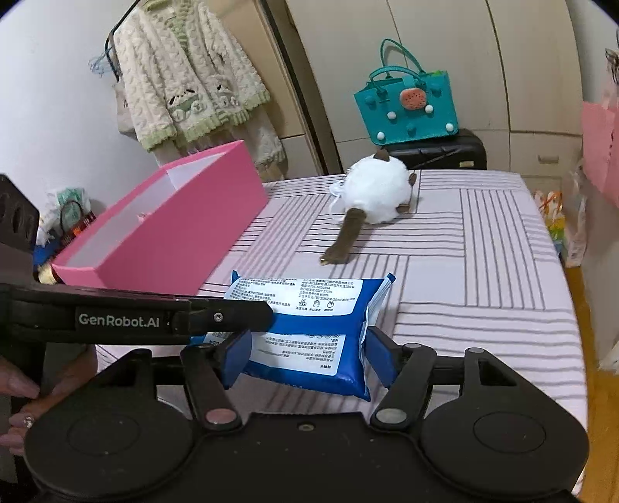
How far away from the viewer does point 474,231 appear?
256 millimetres

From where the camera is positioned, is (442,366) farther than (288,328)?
No

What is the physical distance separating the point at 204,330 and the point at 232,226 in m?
0.273

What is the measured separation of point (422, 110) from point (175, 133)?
2.644ft

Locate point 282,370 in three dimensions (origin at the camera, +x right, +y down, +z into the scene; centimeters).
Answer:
(-1.2, 5.2, 14.0)

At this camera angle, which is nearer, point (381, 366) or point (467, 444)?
point (467, 444)

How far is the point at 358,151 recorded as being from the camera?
3.504 ft

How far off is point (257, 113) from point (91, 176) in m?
0.897

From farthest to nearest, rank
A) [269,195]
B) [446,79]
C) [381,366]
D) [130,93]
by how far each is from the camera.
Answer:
[130,93]
[446,79]
[269,195]
[381,366]

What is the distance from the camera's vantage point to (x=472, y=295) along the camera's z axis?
202mm

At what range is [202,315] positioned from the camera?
0.122 metres

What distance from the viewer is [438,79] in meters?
0.638

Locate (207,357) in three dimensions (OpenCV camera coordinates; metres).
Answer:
(-0.035, 0.032, 0.096)

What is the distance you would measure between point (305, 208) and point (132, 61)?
0.896 meters

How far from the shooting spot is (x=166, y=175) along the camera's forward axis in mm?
485

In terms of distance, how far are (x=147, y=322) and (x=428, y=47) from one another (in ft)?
3.524

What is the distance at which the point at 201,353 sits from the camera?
9.5 centimetres

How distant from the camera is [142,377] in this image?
0.227 ft

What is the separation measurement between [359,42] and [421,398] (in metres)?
1.087

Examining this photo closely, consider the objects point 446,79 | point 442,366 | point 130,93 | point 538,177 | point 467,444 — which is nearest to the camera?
point 467,444

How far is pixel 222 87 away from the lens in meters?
0.946

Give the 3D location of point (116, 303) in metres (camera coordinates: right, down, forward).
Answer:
(-0.068, 0.012, 0.086)

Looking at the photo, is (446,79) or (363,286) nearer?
(363,286)
